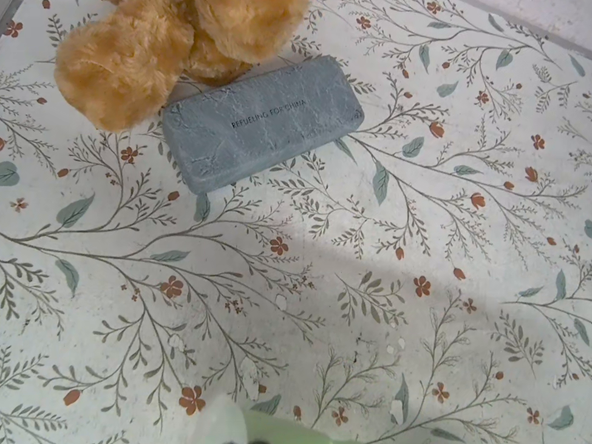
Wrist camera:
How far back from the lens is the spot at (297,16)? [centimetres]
21 centimetres.

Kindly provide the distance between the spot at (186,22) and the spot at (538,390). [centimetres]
39 centimetres.

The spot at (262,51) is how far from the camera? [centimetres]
22 centimetres.

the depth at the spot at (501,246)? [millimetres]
394 millimetres.

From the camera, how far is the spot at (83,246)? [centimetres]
29 centimetres.

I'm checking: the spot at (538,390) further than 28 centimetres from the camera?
Yep.

